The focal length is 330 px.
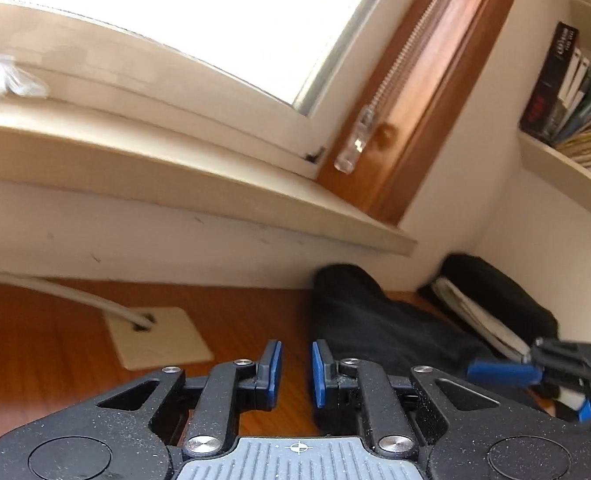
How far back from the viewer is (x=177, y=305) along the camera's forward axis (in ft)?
0.829

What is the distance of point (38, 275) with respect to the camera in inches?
7.14

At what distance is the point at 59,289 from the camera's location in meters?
0.164

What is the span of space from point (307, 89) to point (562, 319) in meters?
0.906

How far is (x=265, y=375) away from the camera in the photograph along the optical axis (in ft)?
0.306

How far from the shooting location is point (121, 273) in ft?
0.770

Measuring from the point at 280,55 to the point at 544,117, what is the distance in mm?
640

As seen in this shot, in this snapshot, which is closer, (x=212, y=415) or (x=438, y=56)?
(x=212, y=415)

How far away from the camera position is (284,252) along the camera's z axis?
354 millimetres

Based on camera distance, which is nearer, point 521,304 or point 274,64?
point 274,64

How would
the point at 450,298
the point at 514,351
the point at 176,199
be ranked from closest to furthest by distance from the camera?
the point at 176,199
the point at 514,351
the point at 450,298

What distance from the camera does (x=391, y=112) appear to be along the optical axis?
391 millimetres

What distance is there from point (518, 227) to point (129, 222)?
97.2 centimetres

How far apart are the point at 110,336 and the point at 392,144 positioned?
36.7 centimetres

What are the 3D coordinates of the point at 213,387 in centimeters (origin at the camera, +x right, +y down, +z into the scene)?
(-2.2, 3.9, 7.9)

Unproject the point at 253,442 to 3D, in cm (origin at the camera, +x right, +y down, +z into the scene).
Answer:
(-0.9, 4.2, 5.8)

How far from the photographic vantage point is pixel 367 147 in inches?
16.16

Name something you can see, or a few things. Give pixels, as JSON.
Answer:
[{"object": "cable", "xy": [73, 295]}, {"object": "window sill", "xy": [161, 179]}]
